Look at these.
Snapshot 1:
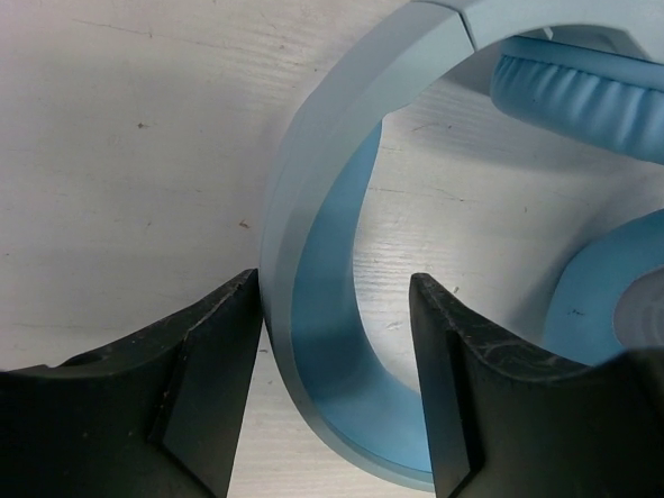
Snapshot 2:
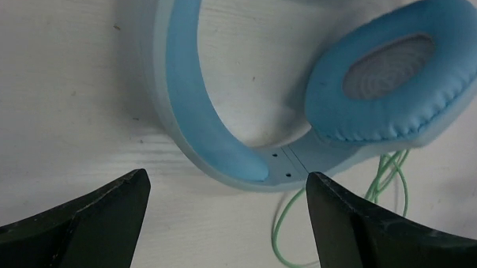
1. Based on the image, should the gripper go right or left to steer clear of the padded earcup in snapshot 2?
Left
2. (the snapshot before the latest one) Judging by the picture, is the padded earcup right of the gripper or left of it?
Right
